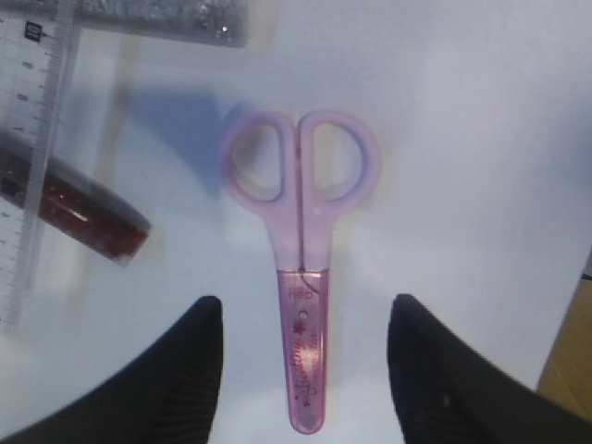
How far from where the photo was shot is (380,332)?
170 millimetres

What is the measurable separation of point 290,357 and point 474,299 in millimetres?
70

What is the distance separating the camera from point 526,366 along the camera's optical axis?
0.552 feet

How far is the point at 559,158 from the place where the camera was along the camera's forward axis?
148 millimetres

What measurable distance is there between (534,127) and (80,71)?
150mm

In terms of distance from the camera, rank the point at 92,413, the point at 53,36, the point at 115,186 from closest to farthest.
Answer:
the point at 92,413 → the point at 53,36 → the point at 115,186

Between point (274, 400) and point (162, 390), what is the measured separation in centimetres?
11.6

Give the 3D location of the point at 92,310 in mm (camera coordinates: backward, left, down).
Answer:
(-177, 79, 40)

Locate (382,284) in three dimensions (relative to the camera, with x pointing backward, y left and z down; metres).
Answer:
(-0.164, -0.031, 0.028)

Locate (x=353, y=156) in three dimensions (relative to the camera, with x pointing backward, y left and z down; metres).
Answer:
(-0.152, -0.019, -0.017)

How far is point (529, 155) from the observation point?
0.148 m

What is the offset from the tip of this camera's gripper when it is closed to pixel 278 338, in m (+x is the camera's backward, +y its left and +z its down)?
(-0.054, 0.009, 0.018)

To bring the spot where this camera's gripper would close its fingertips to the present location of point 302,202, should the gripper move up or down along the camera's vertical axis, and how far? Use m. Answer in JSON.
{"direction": "up", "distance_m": 0.033}

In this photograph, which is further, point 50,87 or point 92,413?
point 50,87

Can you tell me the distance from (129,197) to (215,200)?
3.1cm

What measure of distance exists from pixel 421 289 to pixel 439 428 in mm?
84

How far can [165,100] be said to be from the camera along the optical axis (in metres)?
0.154

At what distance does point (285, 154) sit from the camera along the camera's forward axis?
0.502ft

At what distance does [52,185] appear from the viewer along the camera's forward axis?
157 mm

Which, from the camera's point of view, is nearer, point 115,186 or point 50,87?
point 50,87

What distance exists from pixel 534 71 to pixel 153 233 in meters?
0.138

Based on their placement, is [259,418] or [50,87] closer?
[50,87]

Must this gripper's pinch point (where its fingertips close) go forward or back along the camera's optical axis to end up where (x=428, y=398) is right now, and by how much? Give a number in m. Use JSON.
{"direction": "back", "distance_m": 0.032}

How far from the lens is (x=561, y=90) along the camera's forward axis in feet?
0.467

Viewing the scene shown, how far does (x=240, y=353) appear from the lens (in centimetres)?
17.7

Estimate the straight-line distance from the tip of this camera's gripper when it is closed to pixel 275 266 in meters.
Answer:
0.048

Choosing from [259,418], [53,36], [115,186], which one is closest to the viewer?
[53,36]
